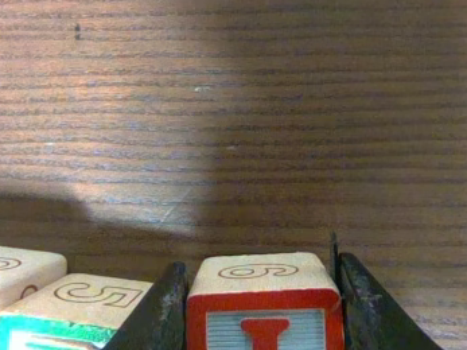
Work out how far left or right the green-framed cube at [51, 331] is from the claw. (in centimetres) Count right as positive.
-4.1

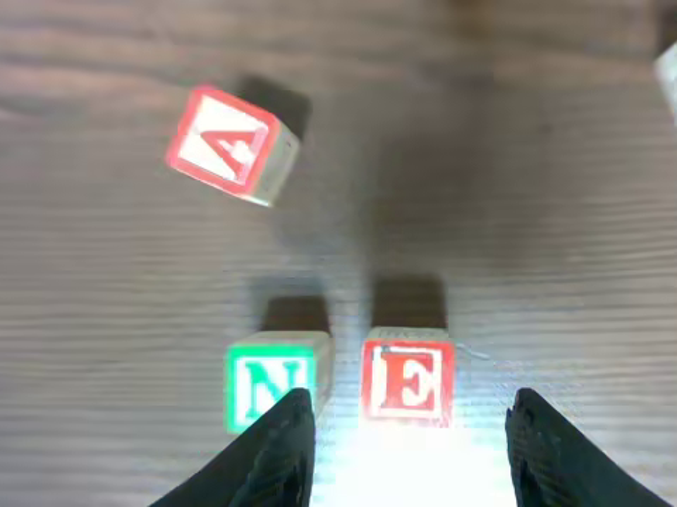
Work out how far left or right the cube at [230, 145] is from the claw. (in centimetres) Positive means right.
-5.8

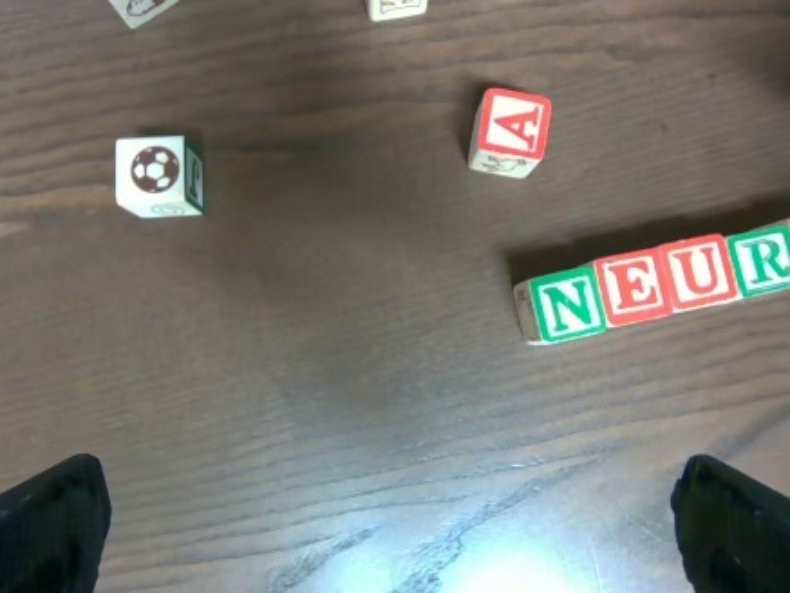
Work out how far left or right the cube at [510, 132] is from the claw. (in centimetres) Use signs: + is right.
5.6

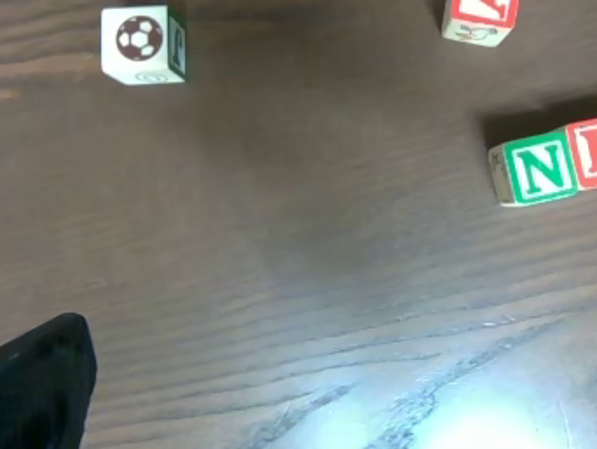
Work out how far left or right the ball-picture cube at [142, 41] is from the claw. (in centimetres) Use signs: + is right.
-9.8

